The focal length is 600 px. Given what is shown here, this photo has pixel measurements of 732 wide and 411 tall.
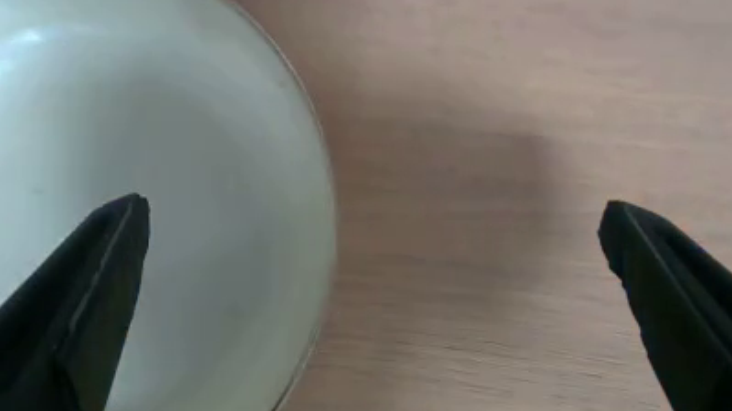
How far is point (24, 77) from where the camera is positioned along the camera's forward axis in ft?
0.556

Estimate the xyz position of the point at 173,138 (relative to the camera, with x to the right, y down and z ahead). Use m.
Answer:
(-0.053, -0.018, 0.165)

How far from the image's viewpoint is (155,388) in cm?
15.7

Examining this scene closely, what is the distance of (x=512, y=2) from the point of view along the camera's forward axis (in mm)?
166

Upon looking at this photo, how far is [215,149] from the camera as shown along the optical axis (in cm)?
16.3

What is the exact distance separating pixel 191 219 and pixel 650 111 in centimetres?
12.3

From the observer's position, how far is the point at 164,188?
163 mm

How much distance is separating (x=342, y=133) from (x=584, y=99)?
6.3 cm

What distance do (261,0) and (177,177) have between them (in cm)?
5.4

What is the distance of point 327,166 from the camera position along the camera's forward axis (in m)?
0.157

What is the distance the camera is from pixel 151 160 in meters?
0.165

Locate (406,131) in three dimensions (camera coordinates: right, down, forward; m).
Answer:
(0.010, -0.020, 0.161)

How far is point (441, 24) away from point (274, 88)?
1.90 inches

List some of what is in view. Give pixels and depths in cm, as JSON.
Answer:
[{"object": "dish", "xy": [26, 211], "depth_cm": 16.9}]

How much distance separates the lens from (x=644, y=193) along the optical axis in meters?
0.155
